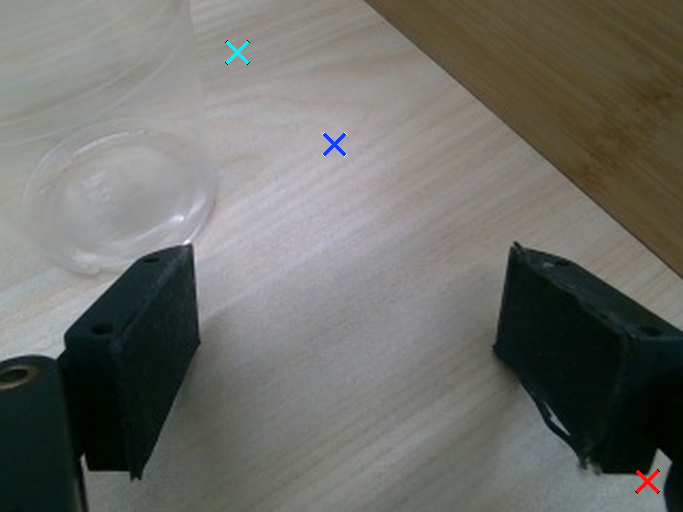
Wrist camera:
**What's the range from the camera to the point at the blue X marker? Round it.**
13 cm

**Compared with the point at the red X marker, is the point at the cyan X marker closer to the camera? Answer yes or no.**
No

